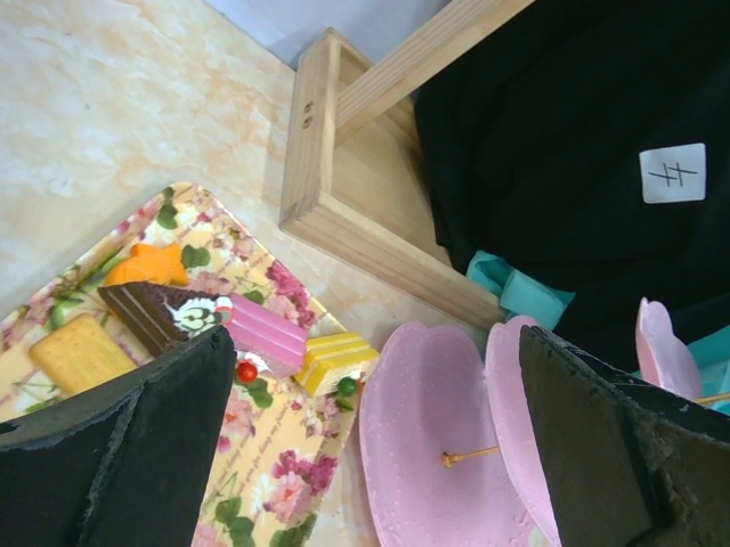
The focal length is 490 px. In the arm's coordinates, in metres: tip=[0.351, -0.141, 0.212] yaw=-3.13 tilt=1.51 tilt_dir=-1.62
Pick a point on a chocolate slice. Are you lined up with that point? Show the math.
Chocolate slice: pixel (163, 312)
Where the gripper would land if lowered straight down: (118, 459)
Error right in the image ≈ -0.015 m (as if seen from straight overhead; perspective puts the point's pixel right of the landing spot)
Error up in the image ≈ 0.063 m
Image right, in the arm's axes = (cos(yaw), sin(yaw)) = (cos(-3.13), sin(-3.13)) = (-1.000, -0.012)
Image up, in the arm's axes = (-sin(yaw), cos(yaw)) = (0.012, -1.000)
Move = error right × image right + error up × image up = -0.015 × (-1.000, -0.012) + 0.063 × (0.012, -1.000) = (0.016, -0.063) m
Target = tip + move = (0.351, -0.141) + (0.016, -0.063) = (0.367, -0.204) m
Length of the move = √(0.016² + (-0.063)²) = 0.065 m
Lined up (within 0.02 m)? 0.065 ≥ 0.02, so no
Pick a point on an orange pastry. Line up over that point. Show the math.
Orange pastry: pixel (154, 264)
Where the gripper would land if lowered straight down: (118, 459)
Error right in the image ≈ -0.019 m (as if seen from straight overhead; perspective puts the point's pixel right of the landing spot)
Error up in the image ≈ 0.108 m
Image right, in the arm's axes = (cos(yaw), sin(yaw)) = (cos(-3.13), sin(-3.13)) = (-1.000, -0.012)
Image up, in the arm's axes = (-sin(yaw), cos(yaw)) = (0.012, -1.000)
Move = error right × image right + error up × image up = -0.019 × (-1.000, -0.012) + 0.108 × (0.012, -1.000) = (0.020, -0.108) m
Target = tip + move = (0.351, -0.141) + (0.020, -0.108) = (0.371, -0.249) m
Length of the move = √(0.020² + (-0.108)²) = 0.110 m
Lined up to begin with (within 0.02 m)? 0.110 ≥ 0.02, so no
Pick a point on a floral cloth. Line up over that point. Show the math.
Floral cloth: pixel (284, 430)
Where the gripper would land if lowered straight down: (118, 459)
Error right in the image ≈ 0.102 m
Error up in the image ≈ 0.039 m
Image right, in the arm's axes = (cos(yaw), sin(yaw)) = (cos(-3.13), sin(-3.13)) = (-1.000, -0.012)
Image up, in the arm's axes = (-sin(yaw), cos(yaw)) = (0.012, -1.000)
Move = error right × image right + error up × image up = 0.102 × (-1.000, -0.012) + 0.039 × (0.012, -1.000) = (-0.102, -0.040) m
Target = tip + move = (0.351, -0.141) + (-0.102, -0.040) = (0.249, -0.181) m
Length of the move = √((-0.102)² + (-0.040)²) = 0.110 m
Lined up to begin with (within 0.02 m)? 0.110 ≥ 0.02, so no
